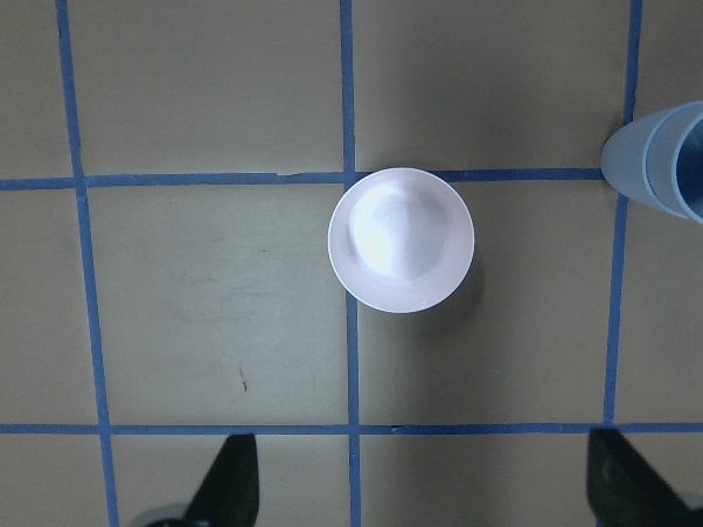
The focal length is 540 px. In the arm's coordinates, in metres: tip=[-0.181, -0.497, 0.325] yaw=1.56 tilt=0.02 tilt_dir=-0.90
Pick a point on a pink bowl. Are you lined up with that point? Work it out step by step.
Pink bowl: at (401, 238)
Spot straight below the gripper: (397, 267)
Offset right in the picture ≈ 0.004 m
Offset up in the picture ≈ 0.026 m
Picture right, in the arm's axes = (cos(yaw), sin(yaw)) = (cos(1.56), sin(1.56)) = (0.011, 1.000)
Picture up, in the arm's axes = (-sin(yaw), cos(yaw)) = (-1.000, 0.011)
Move = offset right × picture right + offset up × picture up = 0.004 × (0.011, 1.000) + 0.026 × (-1.000, 0.011) = (-0.026, 0.004) m
Goal = tip + move = (-0.181, -0.497) + (-0.026, 0.004) = (-0.207, -0.493) m
Distance to move = √((-0.026)² + 0.004²) = 0.026 m
Lined up (within 0.02 m)? 0.026 ≥ 0.02, so no
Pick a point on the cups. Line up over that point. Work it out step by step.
Cups: at (689, 166)
Spot straight below the gripper: (397, 267)
Offset right in the picture ≈ 0.233 m
Offset up in the picture ≈ 0.083 m
Picture right, in the arm's axes = (cos(yaw), sin(yaw)) = (cos(1.56), sin(1.56)) = (0.011, 1.000)
Picture up, in the arm's axes = (-sin(yaw), cos(yaw)) = (-1.000, 0.011)
Move = offset right × picture right + offset up × picture up = 0.233 × (0.011, 1.000) + 0.083 × (-1.000, 0.011) = (-0.080, 0.234) m
Goal = tip + move = (-0.181, -0.497) + (-0.080, 0.234) = (-0.261, -0.263) m
Distance to move = √((-0.080)² + 0.234²) = 0.247 m
Lined up before the move (within 0.02 m)? 0.247 ≥ 0.02, so no
